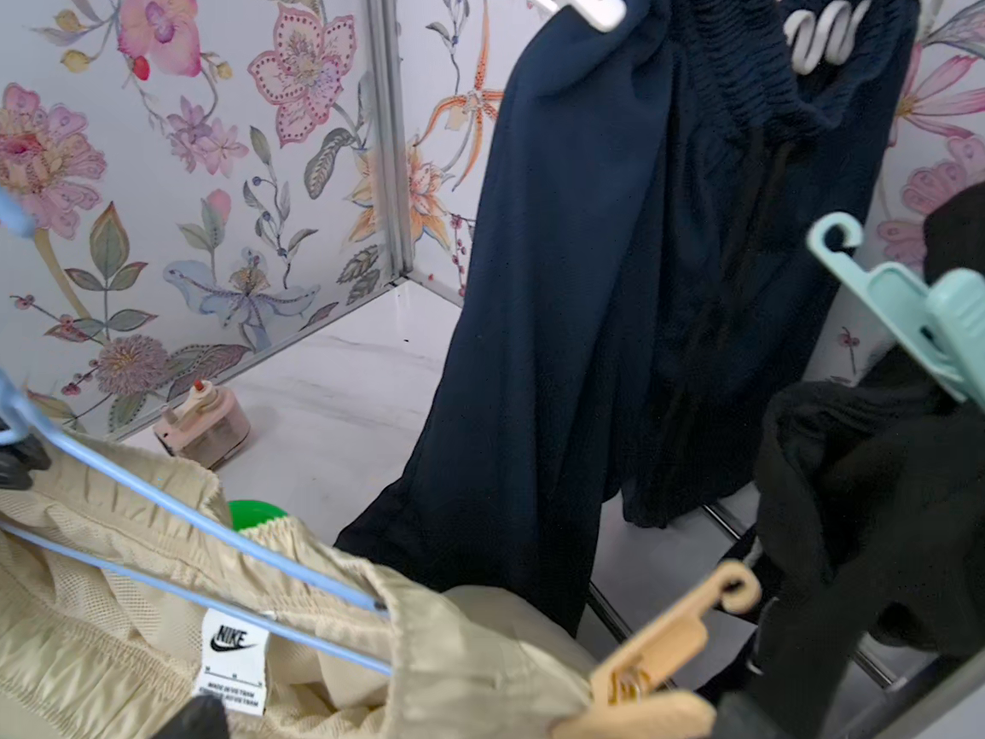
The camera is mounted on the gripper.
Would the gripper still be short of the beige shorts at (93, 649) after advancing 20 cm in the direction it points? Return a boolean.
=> false
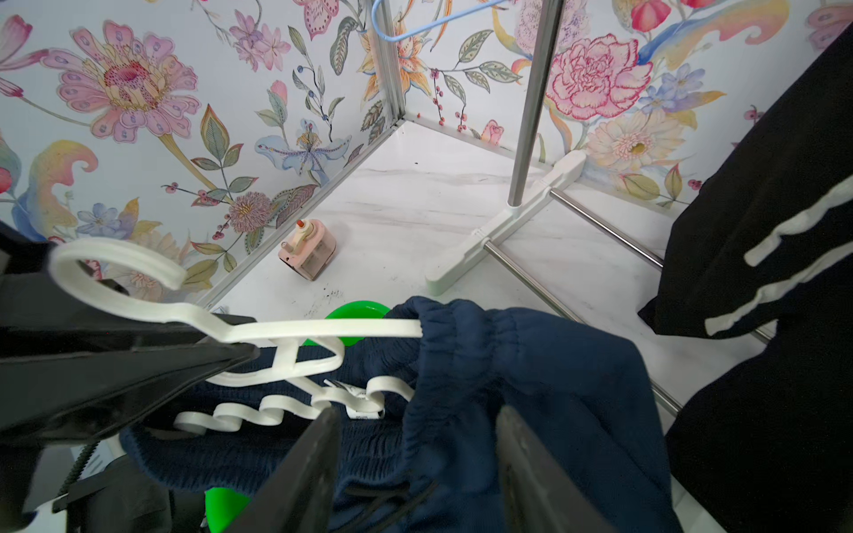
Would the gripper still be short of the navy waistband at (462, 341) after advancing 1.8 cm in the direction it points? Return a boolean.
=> true
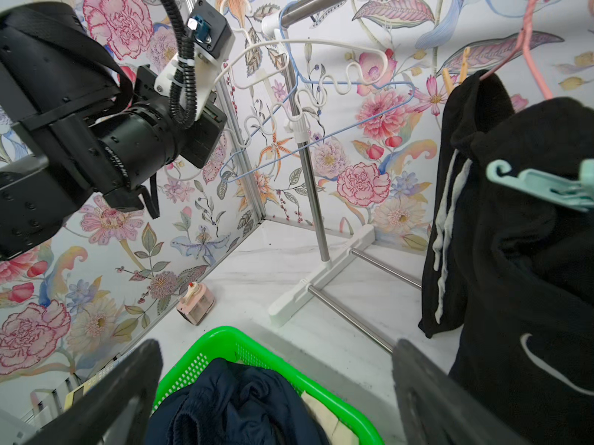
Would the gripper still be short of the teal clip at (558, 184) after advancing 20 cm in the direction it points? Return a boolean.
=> false
